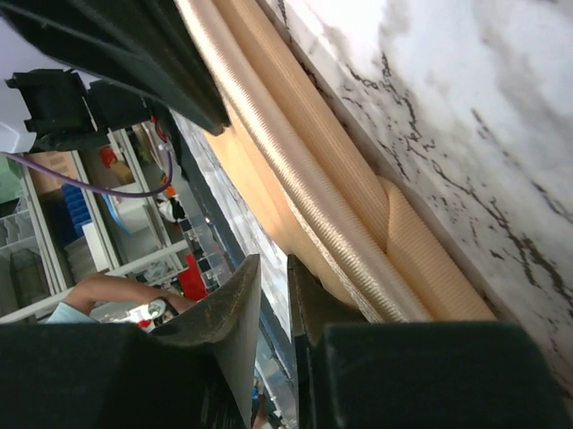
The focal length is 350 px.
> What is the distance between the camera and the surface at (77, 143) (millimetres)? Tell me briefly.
Approximately 413 millimetres.
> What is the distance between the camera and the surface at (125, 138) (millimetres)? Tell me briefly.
Approximately 2378 millimetres.
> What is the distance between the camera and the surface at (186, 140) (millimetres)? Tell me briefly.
Approximately 351 millimetres.
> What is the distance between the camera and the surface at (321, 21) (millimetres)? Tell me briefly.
Approximately 74 millimetres.
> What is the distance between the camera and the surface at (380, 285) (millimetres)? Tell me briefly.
Approximately 64 millimetres.
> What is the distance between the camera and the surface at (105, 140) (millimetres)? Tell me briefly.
Approximately 436 millimetres.
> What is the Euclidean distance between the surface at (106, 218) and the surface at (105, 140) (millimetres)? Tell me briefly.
Straight line: 2009 millimetres.
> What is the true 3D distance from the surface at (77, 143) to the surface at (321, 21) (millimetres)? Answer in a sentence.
It's about 429 millimetres.
